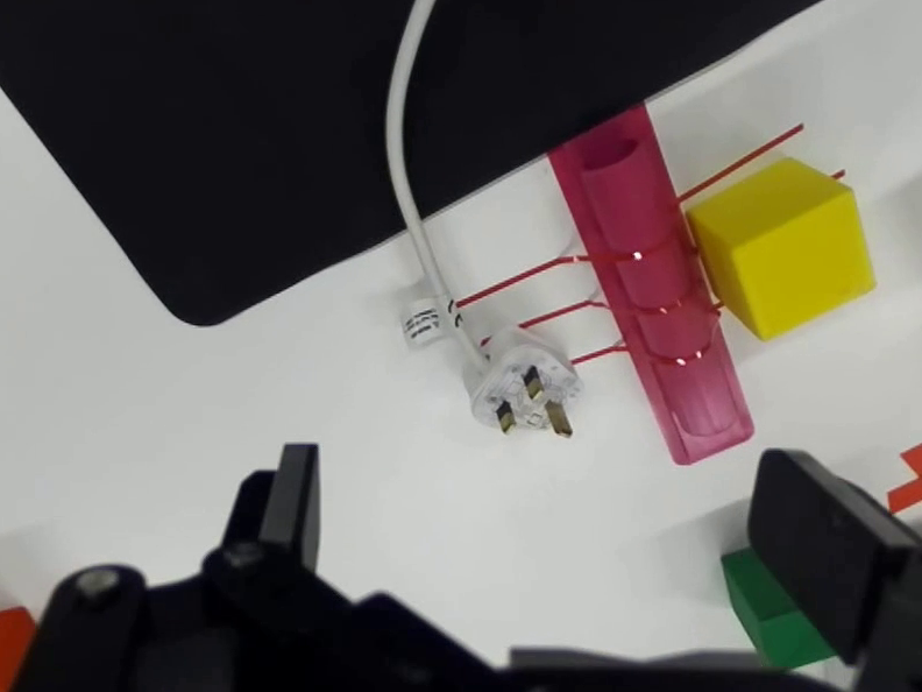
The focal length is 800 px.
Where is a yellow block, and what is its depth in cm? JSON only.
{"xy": [779, 233], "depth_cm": 31.3}
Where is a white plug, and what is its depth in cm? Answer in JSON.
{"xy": [525, 387], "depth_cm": 36.5}
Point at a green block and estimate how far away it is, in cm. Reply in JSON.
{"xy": [789, 643], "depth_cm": 43.5}
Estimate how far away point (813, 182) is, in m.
0.321
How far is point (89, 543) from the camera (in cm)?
43.8
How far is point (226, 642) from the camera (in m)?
0.108
